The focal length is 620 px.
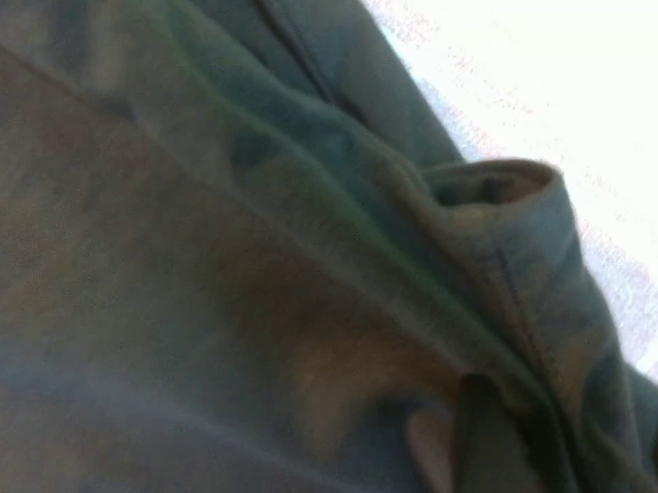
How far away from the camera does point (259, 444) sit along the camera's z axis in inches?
6.02

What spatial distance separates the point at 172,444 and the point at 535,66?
132mm

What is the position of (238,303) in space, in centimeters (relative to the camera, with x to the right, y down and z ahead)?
(-2.3, 1.4, 15.5)

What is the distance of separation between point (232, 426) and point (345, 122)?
0.260 feet

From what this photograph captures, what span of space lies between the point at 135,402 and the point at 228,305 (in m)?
0.033

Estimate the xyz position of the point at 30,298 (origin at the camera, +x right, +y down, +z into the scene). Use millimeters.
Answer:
(-75, 13, 159)

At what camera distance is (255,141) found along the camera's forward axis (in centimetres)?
14.9

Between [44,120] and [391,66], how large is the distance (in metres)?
0.087

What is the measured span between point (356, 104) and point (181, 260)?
0.191 feet

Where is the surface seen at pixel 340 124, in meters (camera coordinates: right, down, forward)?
(0.003, -0.029, 0.149)

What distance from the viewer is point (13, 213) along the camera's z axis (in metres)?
0.160

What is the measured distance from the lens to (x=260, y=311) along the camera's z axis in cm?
15.4

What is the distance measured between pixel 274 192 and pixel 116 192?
0.137 feet

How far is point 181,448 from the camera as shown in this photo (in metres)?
0.155

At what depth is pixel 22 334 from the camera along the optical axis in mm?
159

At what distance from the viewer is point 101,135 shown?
159 mm

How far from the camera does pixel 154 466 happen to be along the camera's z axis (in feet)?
0.512

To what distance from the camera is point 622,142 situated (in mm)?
156
